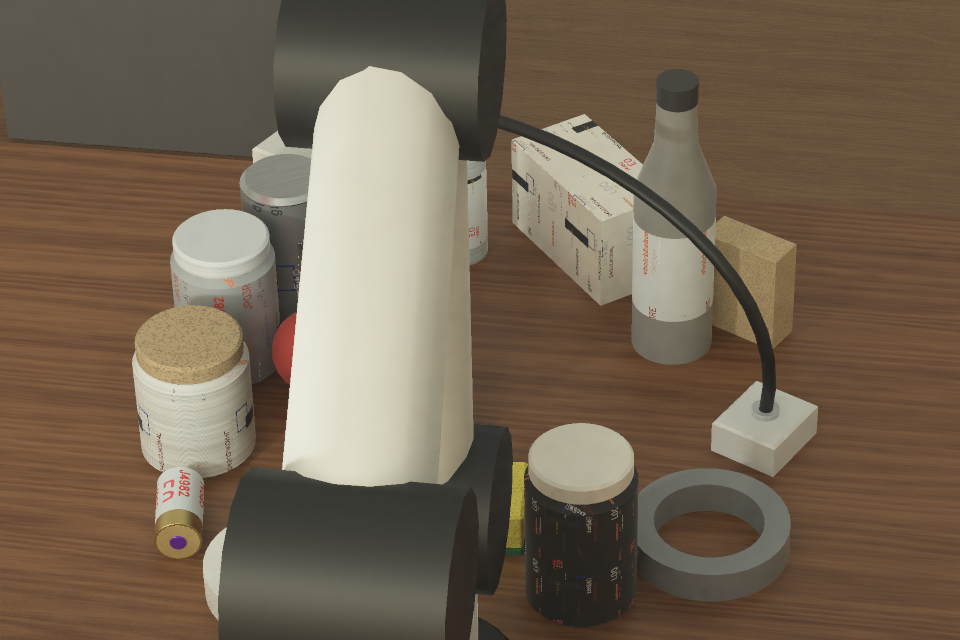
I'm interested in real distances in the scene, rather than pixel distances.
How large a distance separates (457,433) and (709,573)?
30.7 centimetres

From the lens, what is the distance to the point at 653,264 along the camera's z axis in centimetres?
224.2

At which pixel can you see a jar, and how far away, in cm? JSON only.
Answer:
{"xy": [581, 525], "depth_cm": 200.6}

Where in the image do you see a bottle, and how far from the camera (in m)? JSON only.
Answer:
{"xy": [660, 246], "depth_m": 2.230}

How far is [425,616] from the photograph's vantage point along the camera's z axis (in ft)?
4.871

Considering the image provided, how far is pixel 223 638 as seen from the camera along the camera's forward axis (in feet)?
4.945

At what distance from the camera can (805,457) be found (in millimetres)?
2205

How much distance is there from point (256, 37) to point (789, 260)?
72.31 inches

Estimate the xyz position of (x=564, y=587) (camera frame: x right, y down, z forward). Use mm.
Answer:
(56, 177, 2041)

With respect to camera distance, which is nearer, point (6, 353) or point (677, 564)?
point (677, 564)

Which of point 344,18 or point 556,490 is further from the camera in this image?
point 556,490

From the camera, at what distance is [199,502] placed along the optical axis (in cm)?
214.0

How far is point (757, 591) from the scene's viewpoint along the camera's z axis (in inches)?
82.39

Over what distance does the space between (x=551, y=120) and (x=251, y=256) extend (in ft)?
6.560

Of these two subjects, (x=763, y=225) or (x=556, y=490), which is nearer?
(x=556, y=490)

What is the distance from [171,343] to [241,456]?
101mm

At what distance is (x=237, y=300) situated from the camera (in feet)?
7.296

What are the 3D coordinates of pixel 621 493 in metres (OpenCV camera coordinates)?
(0.092, 0.113, 2.011)

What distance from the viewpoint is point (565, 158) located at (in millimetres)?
2369
